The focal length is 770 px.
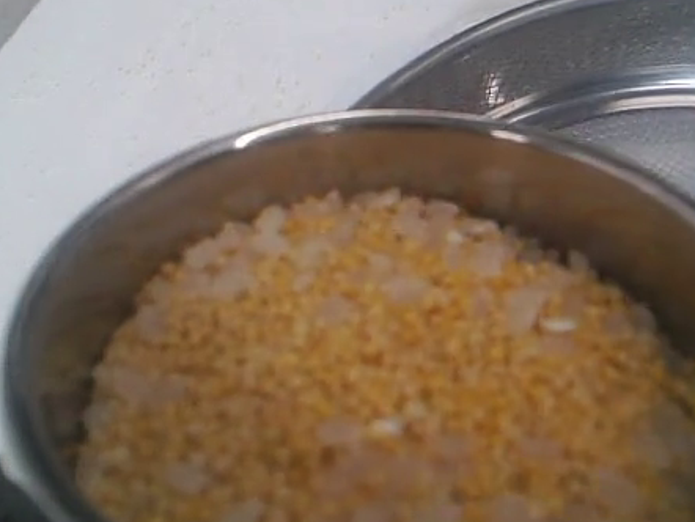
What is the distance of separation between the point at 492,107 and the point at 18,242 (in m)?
0.236

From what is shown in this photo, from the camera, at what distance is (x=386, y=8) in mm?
330

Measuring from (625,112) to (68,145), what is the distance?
0.861ft

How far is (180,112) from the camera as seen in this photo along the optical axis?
1.155ft

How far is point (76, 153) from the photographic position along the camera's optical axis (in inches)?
14.68

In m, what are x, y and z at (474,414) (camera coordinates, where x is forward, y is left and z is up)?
(0.085, -0.014, -0.017)

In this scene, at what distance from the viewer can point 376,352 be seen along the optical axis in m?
0.092

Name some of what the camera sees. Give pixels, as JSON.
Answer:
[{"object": "small steel cup", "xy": [406, 136]}]

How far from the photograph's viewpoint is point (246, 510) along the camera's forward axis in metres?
0.077

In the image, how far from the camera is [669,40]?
21.7 centimetres

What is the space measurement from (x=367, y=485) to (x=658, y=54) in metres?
0.184

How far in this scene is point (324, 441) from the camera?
0.274 feet

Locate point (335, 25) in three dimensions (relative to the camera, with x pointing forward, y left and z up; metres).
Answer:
(0.337, 0.005, 0.104)

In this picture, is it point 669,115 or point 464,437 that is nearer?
point 464,437

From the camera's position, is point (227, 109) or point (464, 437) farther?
point (227, 109)

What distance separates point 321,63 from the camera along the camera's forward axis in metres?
0.328

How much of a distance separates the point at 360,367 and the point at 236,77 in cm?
27.8

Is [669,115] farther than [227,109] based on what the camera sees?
No
